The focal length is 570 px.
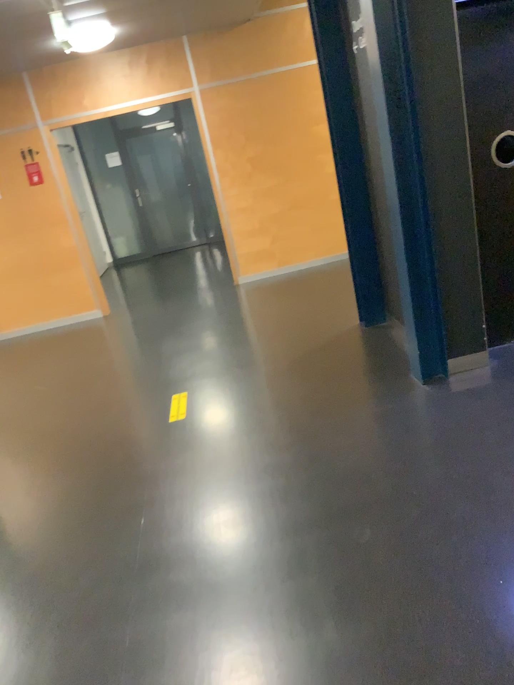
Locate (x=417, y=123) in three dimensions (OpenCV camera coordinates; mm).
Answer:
(786, -1029, 2777)

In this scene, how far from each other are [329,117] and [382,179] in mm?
973

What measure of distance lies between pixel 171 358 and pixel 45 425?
1.07m

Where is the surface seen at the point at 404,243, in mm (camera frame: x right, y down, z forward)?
(769, -474, 2963)

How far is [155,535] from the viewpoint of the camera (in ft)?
7.77

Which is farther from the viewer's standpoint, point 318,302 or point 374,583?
point 318,302

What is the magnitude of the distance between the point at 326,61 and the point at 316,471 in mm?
2633

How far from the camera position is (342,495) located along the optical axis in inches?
92.8

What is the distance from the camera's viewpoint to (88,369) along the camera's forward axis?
15.3 feet

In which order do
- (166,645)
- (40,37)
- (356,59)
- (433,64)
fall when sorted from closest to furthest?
(166,645), (433,64), (356,59), (40,37)

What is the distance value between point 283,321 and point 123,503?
7.65ft

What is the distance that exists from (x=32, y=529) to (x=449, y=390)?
7.08 feet

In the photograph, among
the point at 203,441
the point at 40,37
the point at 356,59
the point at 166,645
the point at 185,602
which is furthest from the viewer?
the point at 40,37

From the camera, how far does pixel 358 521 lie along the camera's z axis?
2.18m

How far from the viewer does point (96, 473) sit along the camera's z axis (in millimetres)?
2971

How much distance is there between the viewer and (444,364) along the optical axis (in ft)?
10.4

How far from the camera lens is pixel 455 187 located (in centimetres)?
288

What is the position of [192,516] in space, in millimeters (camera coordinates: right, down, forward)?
(-268, 773, 2436)

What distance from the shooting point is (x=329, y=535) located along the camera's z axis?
84.5 inches

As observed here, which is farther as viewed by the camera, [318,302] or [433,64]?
[318,302]

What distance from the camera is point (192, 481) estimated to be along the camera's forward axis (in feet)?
8.86

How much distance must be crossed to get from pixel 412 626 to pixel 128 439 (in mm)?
2005
